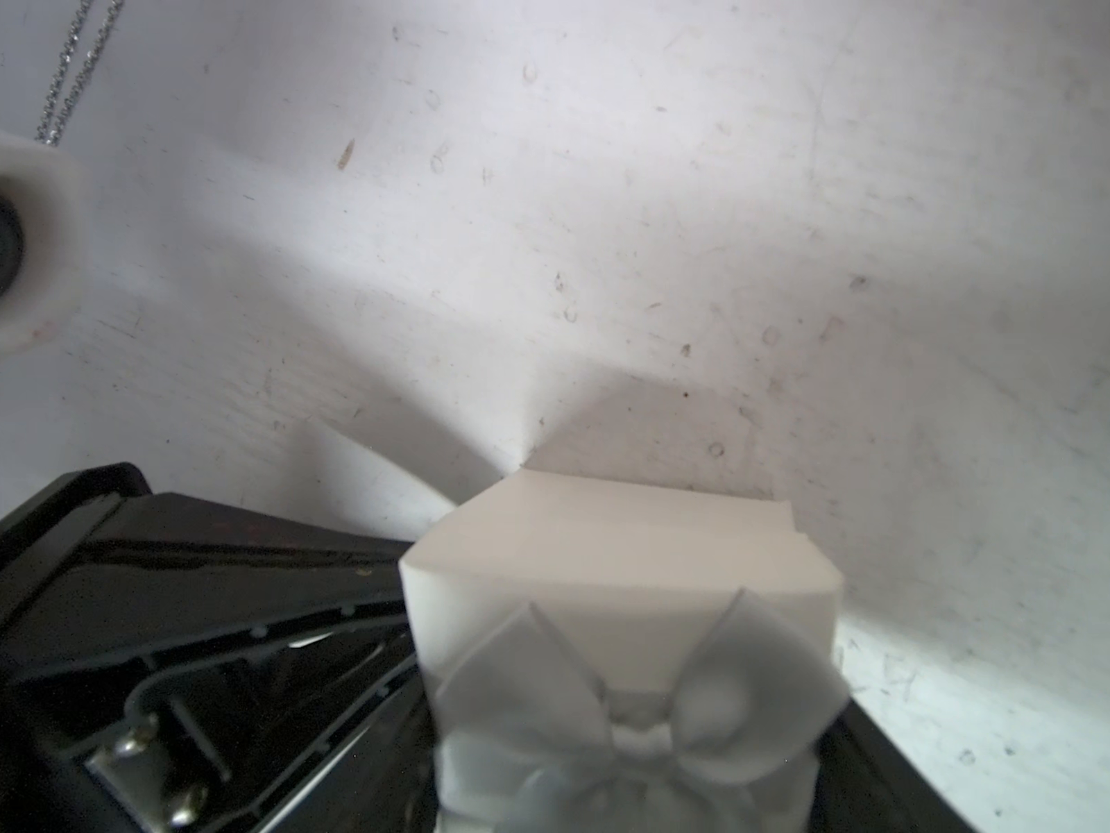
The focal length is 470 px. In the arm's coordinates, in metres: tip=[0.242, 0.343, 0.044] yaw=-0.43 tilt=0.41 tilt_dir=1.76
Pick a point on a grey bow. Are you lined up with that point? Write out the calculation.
Grey bow: at (637, 692)
Spot straight below the gripper: (625, 677)
Error right in the image ≈ 0.007 m
Error up in the image ≈ 0.012 m (as if seen from straight overhead; perspective puts the point's pixel below the landing spot)
Image right, in the arm's axes = (cos(yaw), sin(yaw)) = (cos(-0.43), sin(-0.43)) = (0.909, -0.417)
Image up, in the arm's axes = (-sin(yaw), cos(yaw)) = (0.417, 0.909)
Move = error right · image right + error up · image up = 0.007 · (0.909, -0.417) + 0.012 · (0.417, 0.909) = (0.011, 0.008) m
Target = tip + move = (0.242, 0.343) + (0.011, 0.008) = (0.253, 0.351) m
Length of the move = √(0.011² + 0.008²) = 0.014 m
Lined up (within 0.02 m)? 0.014 < 0.02, so yes
